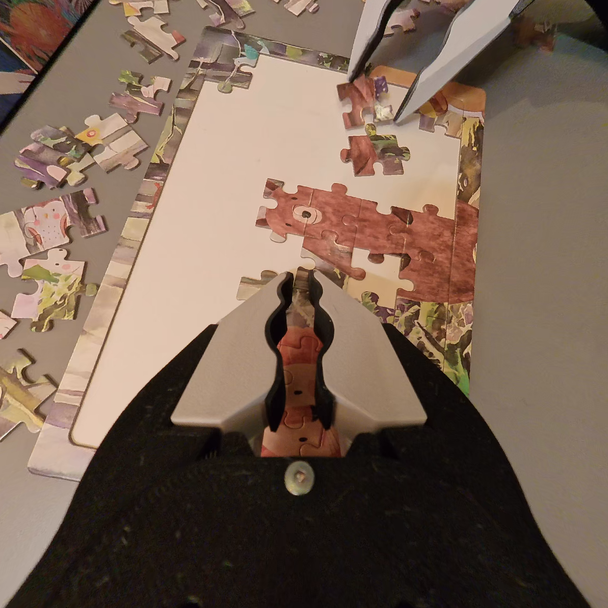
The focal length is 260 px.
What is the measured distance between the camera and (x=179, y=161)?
0.165m

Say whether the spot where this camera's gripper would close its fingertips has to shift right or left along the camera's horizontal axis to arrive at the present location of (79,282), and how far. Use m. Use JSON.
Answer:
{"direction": "left", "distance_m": 0.127}

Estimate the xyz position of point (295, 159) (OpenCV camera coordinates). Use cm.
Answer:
(-0.5, -9.7, 17.1)

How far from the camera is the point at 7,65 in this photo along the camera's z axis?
0.156m

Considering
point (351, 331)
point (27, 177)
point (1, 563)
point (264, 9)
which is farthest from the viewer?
point (264, 9)

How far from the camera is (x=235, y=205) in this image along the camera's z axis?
0.529ft

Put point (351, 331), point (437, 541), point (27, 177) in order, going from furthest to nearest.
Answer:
point (27, 177)
point (351, 331)
point (437, 541)

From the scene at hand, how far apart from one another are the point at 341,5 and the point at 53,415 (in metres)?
0.342

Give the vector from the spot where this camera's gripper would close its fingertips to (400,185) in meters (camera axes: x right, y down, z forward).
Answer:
(0.065, -0.066, 0.020)

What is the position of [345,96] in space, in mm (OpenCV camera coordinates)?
(30, -150, 184)

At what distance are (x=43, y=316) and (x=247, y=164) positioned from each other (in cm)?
14.7

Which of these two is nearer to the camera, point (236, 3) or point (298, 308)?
point (298, 308)

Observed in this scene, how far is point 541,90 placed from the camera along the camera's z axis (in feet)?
0.651

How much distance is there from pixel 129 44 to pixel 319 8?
14.6cm

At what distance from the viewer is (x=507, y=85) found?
19.7 cm

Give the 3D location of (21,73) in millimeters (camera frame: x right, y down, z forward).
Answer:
(-179, -146, 162)

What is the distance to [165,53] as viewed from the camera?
0.183 meters

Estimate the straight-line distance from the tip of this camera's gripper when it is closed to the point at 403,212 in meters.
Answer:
0.081

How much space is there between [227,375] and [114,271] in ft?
0.390

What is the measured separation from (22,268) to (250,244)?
128 mm

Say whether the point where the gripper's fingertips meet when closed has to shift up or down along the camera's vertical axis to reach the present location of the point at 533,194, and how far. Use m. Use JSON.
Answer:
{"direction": "up", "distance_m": 0.062}

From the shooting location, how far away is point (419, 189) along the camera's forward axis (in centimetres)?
17.2

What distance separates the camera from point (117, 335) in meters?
0.140

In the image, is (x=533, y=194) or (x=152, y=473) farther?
(x=533, y=194)

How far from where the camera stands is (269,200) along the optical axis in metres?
0.164

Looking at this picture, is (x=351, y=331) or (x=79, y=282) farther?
(x=79, y=282)
